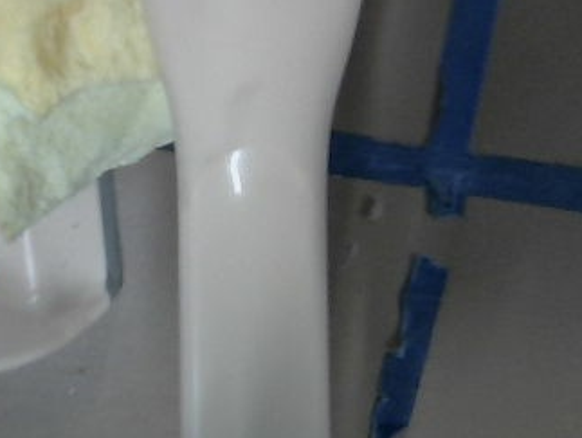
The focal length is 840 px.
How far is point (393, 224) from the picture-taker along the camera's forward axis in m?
0.201

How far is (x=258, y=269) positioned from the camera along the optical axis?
123mm

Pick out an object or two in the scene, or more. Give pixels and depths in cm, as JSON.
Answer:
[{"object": "brush handle", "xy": [260, 273], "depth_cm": 12.3}]

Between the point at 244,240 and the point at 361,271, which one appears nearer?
the point at 244,240

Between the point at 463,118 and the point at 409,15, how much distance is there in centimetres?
2.6

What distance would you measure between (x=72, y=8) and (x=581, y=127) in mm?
115

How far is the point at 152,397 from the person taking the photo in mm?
207

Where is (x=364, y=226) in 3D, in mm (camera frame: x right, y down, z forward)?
(17, 2, 201)

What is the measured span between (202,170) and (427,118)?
0.084 m

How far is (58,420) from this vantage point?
0.207 meters

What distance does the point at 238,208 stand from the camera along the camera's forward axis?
12.3 cm

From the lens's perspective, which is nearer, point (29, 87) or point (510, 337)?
point (29, 87)

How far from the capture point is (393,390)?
212 millimetres

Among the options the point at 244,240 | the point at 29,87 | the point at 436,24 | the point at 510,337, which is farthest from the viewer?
the point at 510,337

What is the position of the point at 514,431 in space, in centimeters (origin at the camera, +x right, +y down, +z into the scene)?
(5.6, 5.3, 21.7)

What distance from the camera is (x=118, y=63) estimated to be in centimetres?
15.4

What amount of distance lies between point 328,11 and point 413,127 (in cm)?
7.5

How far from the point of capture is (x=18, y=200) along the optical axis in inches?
6.60
